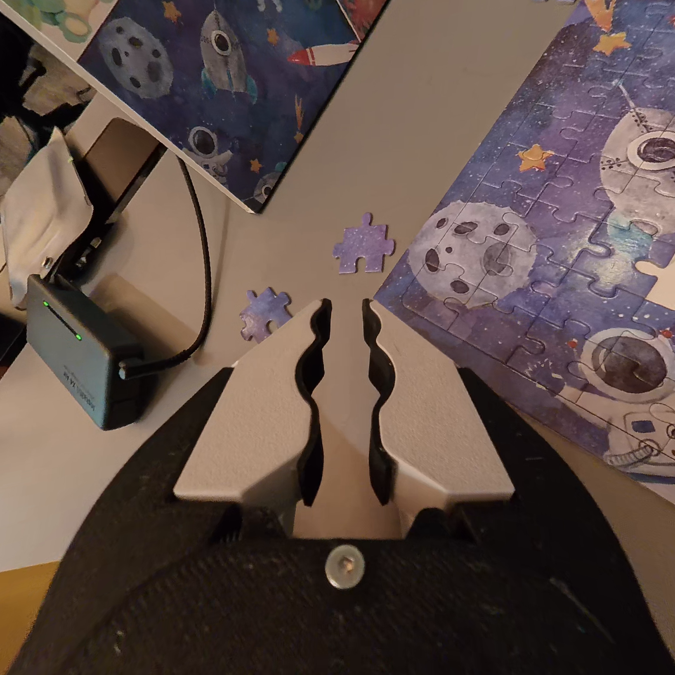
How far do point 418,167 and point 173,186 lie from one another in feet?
0.68

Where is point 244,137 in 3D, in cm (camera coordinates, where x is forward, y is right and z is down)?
(21.6, -5.8, -12.7)

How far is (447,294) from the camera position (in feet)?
0.56

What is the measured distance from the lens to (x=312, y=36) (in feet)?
0.73

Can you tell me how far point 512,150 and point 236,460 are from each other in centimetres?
20.4

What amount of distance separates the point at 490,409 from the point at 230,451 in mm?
62

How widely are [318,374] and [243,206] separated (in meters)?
0.18

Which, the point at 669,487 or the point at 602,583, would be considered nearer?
the point at 602,583

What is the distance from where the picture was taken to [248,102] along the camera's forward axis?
21.1cm

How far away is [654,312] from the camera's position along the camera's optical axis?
0.13 metres

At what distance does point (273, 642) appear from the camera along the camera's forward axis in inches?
1.69

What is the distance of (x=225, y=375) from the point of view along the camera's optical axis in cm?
9.6

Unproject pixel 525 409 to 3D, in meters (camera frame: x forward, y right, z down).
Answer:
(0.143, 0.084, 0.032)

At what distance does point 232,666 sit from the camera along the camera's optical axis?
1.63 inches

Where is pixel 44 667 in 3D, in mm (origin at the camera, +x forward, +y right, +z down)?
(45, -38, 43)

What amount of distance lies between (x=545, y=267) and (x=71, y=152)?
47.0 centimetres

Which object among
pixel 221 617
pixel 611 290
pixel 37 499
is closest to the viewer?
pixel 221 617

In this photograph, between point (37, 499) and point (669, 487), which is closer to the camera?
point (669, 487)

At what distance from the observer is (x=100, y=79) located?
169 millimetres

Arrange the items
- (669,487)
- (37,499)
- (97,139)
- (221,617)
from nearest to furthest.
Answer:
(221,617) → (669,487) → (37,499) → (97,139)

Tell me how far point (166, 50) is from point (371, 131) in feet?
0.40

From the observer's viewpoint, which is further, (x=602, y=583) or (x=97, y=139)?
(x=97, y=139)

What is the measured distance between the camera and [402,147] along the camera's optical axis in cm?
20.8
